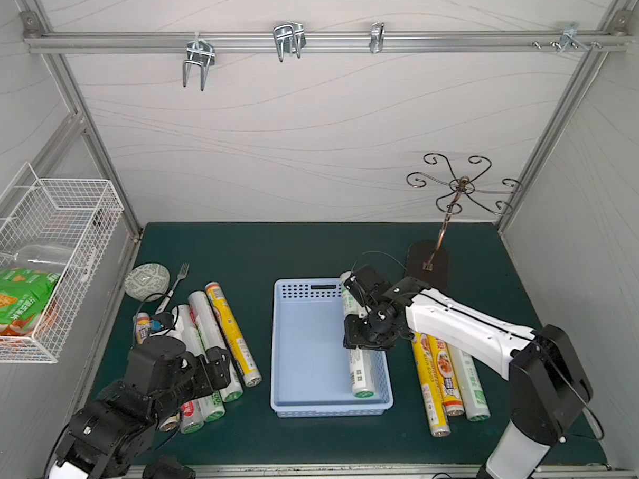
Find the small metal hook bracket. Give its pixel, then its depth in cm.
(570, 36), 78.4 cm
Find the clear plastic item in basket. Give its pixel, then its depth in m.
(43, 257), 0.635 m
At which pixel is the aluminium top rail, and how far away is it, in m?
(283, 43), 0.771 m
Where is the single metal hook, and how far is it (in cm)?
(376, 44), 79.4 cm
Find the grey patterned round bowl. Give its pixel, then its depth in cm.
(148, 282), 106.6 cm
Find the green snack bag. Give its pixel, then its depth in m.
(6, 301), 0.551 m
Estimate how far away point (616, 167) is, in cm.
84.0
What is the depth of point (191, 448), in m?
0.82
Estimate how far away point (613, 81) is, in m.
0.85
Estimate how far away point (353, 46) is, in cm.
81.4
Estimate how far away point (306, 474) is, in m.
0.80
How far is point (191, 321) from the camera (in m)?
0.97
